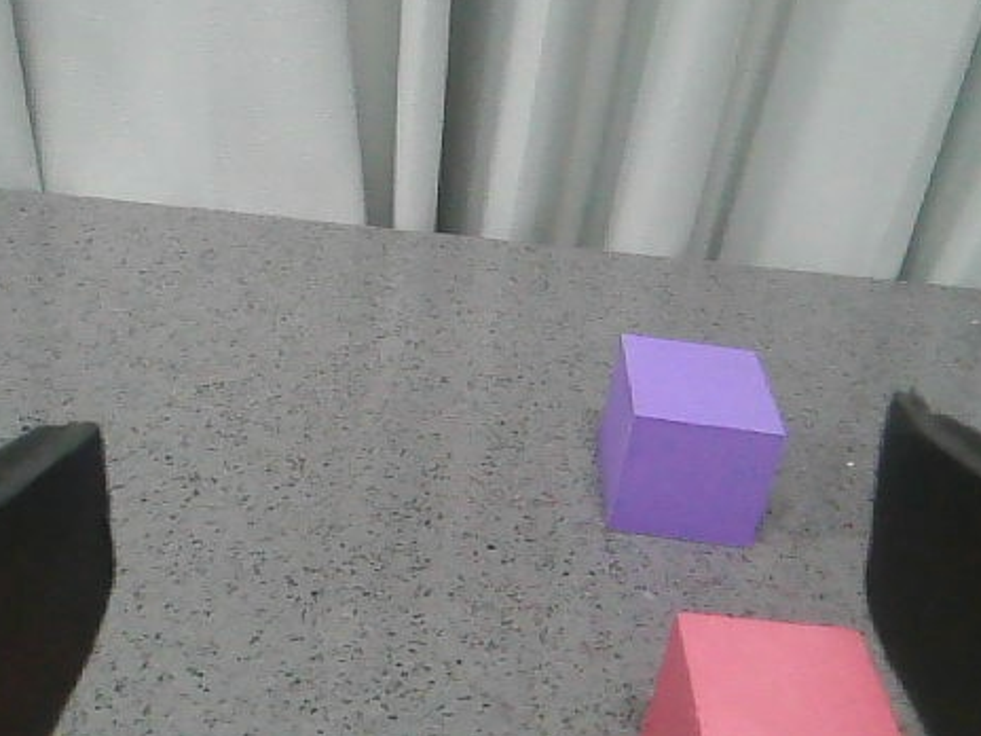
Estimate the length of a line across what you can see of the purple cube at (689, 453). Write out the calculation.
True size ≈ 8.2 cm
Opposite edges: (679, 538), (704, 345)
Apparent size = sqrt((704 - 679)^2 + (538 - 345)^2) = 195 px
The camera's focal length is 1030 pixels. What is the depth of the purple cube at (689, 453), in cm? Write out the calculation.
Distance = focal length * true size / apparent size = 1030 * 8.2 / 195 = 43.3 cm
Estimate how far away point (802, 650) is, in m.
0.310
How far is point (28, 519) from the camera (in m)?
0.080
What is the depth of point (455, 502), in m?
0.434
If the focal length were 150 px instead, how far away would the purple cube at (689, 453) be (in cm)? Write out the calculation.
Distance = focal length * true size / apparent size = 150 * 8.2 / 195 = 6.3 cm
